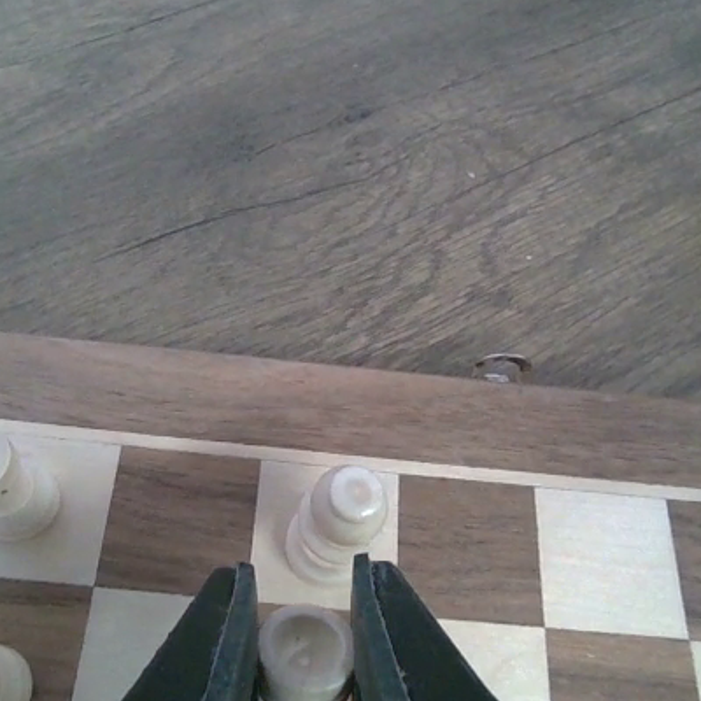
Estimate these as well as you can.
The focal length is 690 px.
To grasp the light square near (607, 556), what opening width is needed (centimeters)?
Approx. 3.0 cm
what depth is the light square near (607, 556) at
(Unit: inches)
Approx. 5.8 in
